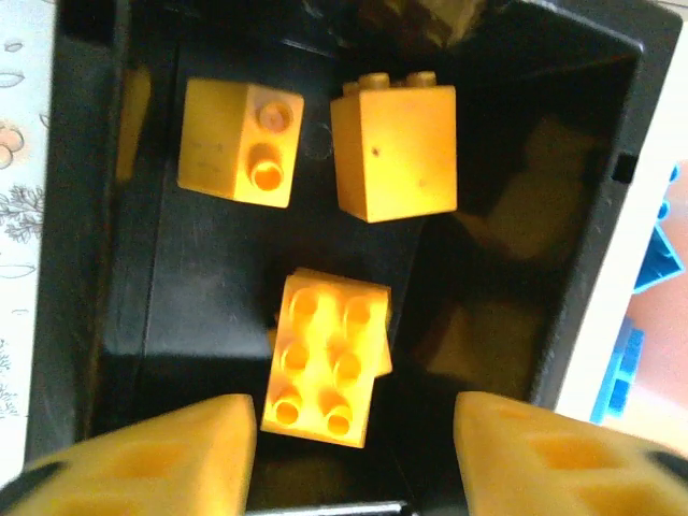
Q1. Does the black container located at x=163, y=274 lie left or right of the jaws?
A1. left

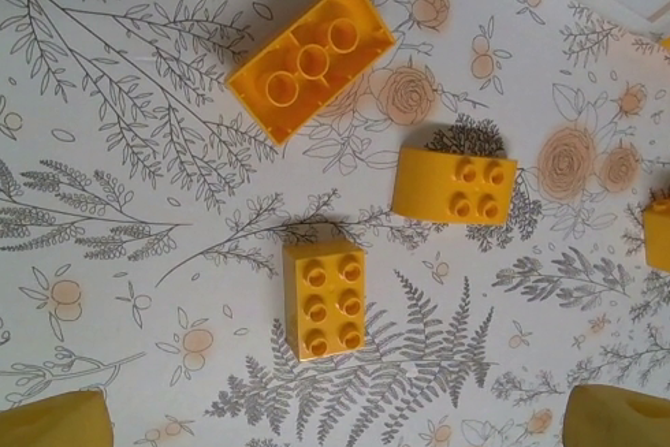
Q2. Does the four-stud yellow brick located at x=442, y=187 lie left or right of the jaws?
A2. right

